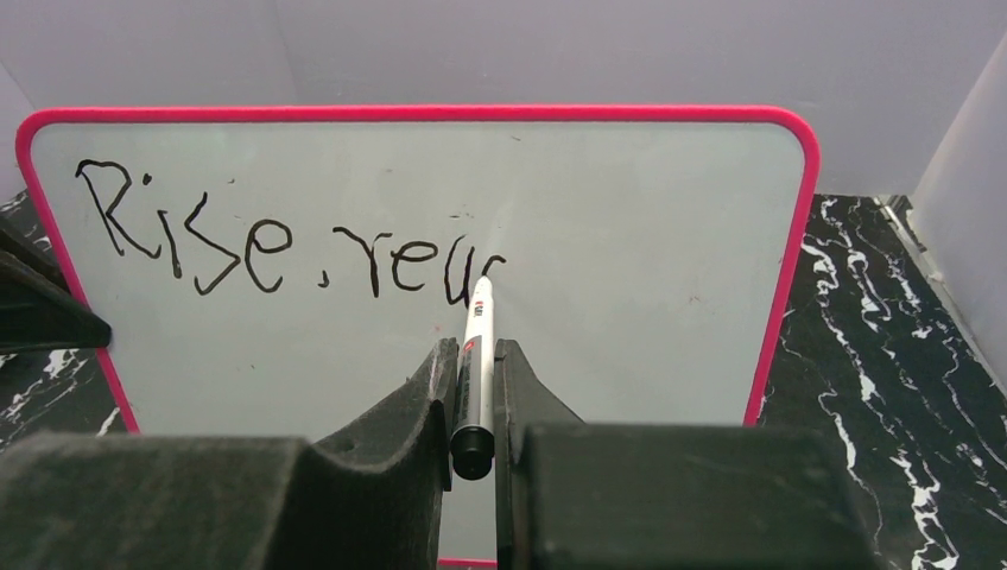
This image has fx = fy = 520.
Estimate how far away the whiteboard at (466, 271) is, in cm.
24.7
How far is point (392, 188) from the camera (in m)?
0.22
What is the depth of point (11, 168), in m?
0.70
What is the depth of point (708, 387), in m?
0.25
